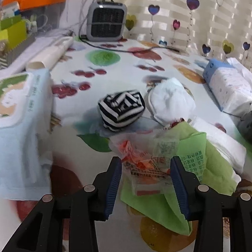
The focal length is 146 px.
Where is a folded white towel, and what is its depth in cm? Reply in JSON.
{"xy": [223, 144], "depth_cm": 17.3}
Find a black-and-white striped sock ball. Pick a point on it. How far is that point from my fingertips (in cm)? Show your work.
Where the fingertips would meet: pixel (144, 160), depth ≈ 13.1 cm
Black-and-white striped sock ball: pixel (121, 109), depth ≈ 17.2 cm
Ahead = object depth - fingertip depth = 17.2 - 13.1 = 4.1 cm
Right of the fingertips ≈ -2.8 cm
Down from the fingertips ≈ -5.1 cm
Straight-line distance = √(ahead² + right² + down²) = √(4.1² + (-2.8)² + (-5.1)²) = 7.1 cm
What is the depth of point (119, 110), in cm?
17.0
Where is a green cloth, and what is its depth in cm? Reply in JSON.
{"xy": [206, 174], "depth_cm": 13.1}
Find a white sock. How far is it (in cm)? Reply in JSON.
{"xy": [170, 102], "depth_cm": 19.2}
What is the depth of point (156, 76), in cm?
29.5
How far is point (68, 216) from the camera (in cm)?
6.2
